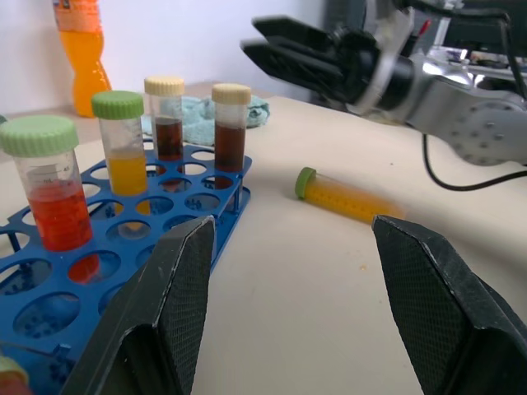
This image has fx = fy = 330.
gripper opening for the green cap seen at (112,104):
0.032 m
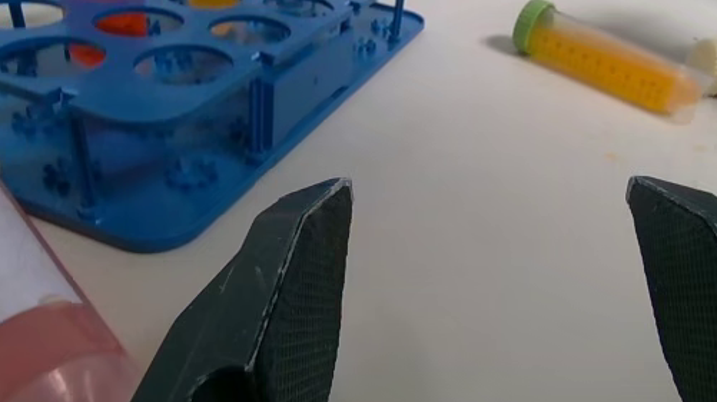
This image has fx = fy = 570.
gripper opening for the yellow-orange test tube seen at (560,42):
0.031 m
